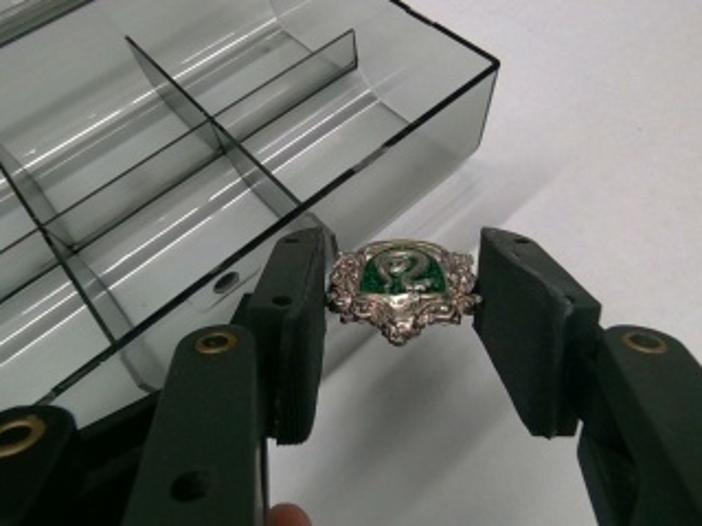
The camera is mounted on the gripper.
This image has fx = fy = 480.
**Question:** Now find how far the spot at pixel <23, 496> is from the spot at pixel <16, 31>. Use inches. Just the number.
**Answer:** 6.5

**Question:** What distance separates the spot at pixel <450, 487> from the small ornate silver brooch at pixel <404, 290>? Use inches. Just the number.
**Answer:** 2.3

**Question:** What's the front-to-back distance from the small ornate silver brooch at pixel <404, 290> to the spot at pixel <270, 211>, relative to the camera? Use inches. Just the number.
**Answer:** 2.6

